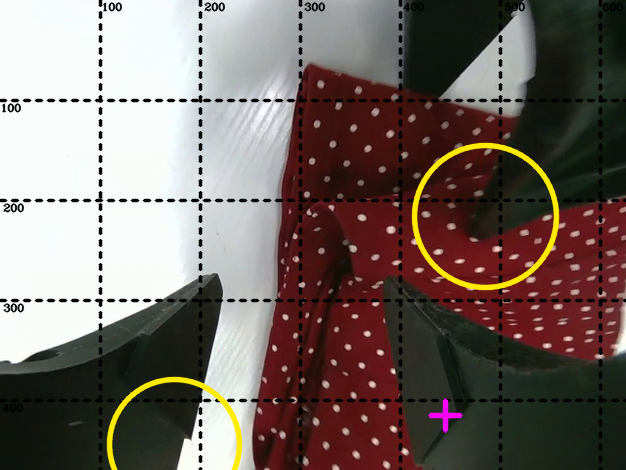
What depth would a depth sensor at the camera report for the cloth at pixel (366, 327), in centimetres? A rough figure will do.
20 centimeters
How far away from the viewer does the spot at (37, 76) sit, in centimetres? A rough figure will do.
17 centimeters
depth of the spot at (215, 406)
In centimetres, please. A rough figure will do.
20 centimeters
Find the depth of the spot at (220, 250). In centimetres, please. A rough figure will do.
19 centimeters
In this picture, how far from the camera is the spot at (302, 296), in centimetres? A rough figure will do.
19 centimeters
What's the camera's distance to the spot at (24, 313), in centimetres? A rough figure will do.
18 centimeters
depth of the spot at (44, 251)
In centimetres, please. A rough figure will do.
18 centimeters
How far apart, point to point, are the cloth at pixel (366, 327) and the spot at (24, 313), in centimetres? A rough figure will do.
17 centimeters
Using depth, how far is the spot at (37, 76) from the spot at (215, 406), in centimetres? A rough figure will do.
18 centimeters
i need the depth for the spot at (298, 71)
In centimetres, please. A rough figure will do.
19 centimeters
